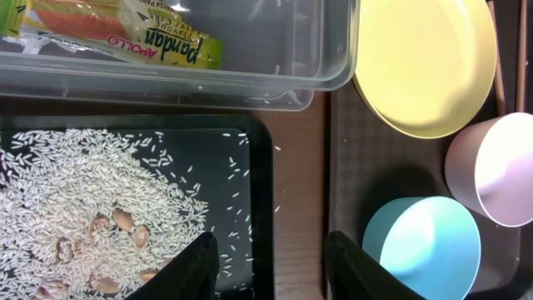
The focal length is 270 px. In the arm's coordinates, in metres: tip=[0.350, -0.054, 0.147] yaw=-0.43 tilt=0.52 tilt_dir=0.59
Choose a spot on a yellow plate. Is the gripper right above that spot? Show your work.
Yellow plate: pixel (426, 67)
Spot straight below the gripper: (218, 185)
Gap right in the image: about 0.226 m
Gap up in the image: about 0.124 m
Image right, in the arm's axes = (cos(yaw), sin(yaw)) = (cos(-0.43), sin(-0.43)) = (0.909, -0.417)
Image up, in the arm's axes = (-sin(yaw), cos(yaw)) = (0.417, 0.909)
Move = gap right * image right + gap up * image up = 0.226 * (0.909, -0.417) + 0.124 * (0.417, 0.909) = (0.257, 0.018) m
New position = tip + move = (0.350, -0.054) + (0.257, 0.018) = (0.607, -0.036) m
Distance to move = sqrt(0.257^2 + 0.018^2) = 0.258 m
Lined up (within 0.02 m)? 0.258 >= 0.02, so no
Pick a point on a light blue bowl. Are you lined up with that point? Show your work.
Light blue bowl: pixel (420, 238)
Spot straight below the gripper: (218, 185)
Gap right in the image: about 0.223 m
Gap up in the image: about -0.066 m
Image right, in the arm's axes = (cos(yaw), sin(yaw)) = (cos(-0.43), sin(-0.43)) = (0.909, -0.417)
Image up, in the arm's axes = (-sin(yaw), cos(yaw)) = (0.417, 0.909)
Move = gap right * image right + gap up * image up = 0.223 * (0.909, -0.417) + (-0.066) * (0.417, 0.909) = (0.175, -0.153) m
New position = tip + move = (0.350, -0.054) + (0.175, -0.153) = (0.525, -0.207) m
Distance to move = sqrt(0.175^2 + (-0.153)^2) = 0.232 m
Lined up (within 0.02 m)? 0.232 >= 0.02, so no
